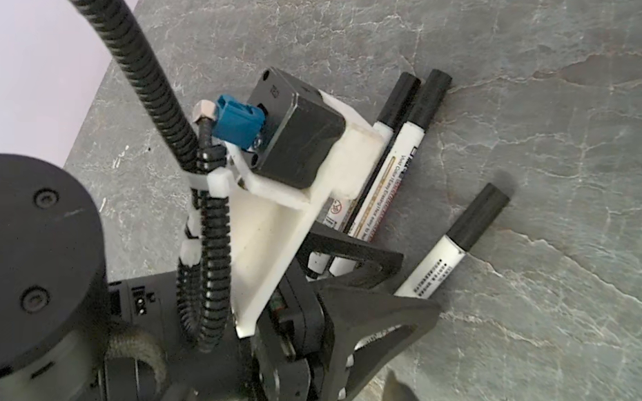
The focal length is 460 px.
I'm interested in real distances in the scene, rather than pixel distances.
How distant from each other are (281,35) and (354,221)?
0.192 meters

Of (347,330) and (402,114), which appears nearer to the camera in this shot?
(347,330)

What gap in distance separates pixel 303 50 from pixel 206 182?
0.272 m

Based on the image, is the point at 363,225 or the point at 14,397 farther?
the point at 363,225

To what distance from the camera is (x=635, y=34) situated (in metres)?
0.228

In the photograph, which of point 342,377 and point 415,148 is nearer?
point 342,377

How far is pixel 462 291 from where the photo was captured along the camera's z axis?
254 millimetres

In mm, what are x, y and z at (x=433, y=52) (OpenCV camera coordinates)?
(72, -91, 297)

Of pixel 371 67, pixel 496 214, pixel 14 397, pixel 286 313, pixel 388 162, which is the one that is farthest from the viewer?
pixel 371 67

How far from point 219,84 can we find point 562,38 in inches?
11.76

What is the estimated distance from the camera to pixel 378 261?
26.5 centimetres

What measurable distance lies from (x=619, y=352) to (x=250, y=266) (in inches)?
6.18

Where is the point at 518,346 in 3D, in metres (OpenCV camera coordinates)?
(0.091, 0.062, 0.233)

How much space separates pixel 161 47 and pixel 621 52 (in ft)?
1.561

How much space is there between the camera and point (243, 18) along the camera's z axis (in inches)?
17.46

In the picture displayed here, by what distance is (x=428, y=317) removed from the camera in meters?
0.240

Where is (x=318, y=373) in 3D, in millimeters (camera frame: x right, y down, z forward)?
(-2, 64, 197)

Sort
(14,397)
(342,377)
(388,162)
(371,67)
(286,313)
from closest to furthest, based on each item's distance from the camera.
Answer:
(14,397), (286,313), (342,377), (388,162), (371,67)

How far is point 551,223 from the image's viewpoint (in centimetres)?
23.4

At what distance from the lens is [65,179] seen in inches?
5.42

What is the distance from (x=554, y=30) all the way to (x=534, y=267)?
0.119 metres

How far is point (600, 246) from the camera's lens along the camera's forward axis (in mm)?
221

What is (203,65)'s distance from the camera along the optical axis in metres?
0.469
